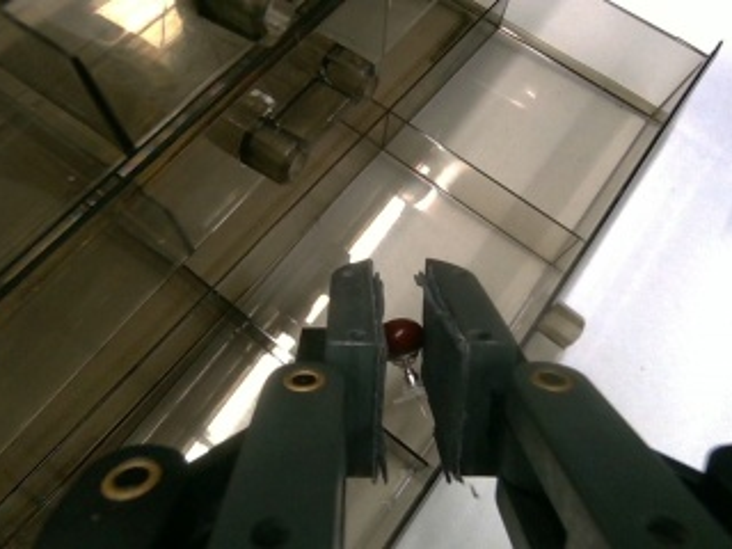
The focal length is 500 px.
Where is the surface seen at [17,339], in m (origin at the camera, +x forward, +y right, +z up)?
(0.074, -0.054, -0.010)

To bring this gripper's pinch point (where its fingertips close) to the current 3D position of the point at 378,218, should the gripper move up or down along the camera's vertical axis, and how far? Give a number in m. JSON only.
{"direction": "up", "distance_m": 0.025}

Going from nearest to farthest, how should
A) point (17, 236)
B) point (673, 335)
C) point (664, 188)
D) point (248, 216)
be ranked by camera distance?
point (17, 236) → point (248, 216) → point (673, 335) → point (664, 188)

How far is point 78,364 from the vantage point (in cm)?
9.1

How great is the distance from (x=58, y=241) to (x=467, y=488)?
0.10 m

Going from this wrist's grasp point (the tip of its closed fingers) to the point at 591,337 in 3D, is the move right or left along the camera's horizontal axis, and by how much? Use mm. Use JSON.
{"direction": "right", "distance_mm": 58}

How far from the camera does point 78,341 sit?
0.09 metres

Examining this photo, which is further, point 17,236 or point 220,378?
point 220,378

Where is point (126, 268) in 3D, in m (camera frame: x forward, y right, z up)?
(0.088, -0.043, 0.001)

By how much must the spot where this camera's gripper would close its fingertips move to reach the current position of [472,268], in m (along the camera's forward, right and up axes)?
(0.033, 0.026, 0.009)

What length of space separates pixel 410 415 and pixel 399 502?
24 mm

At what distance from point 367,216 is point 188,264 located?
0.06 metres

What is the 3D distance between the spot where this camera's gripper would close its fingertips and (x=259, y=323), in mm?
42

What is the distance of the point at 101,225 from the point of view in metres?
0.08

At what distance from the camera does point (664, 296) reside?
0.15 meters

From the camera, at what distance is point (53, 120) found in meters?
0.06

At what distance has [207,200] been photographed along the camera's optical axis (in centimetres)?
9.7

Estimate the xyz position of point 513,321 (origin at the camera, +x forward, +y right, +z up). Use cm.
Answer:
(14.1, 4.1, -1.3)

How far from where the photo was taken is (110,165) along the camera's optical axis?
0.07 m

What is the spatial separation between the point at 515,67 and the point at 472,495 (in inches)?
5.71

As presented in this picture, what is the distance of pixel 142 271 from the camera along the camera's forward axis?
92 millimetres

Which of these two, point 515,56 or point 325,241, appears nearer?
point 325,241

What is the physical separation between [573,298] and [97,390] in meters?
0.13

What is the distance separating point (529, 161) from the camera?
0.17 metres

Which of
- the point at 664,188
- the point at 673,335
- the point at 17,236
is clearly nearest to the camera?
the point at 17,236

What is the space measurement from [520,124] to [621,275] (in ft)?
0.20
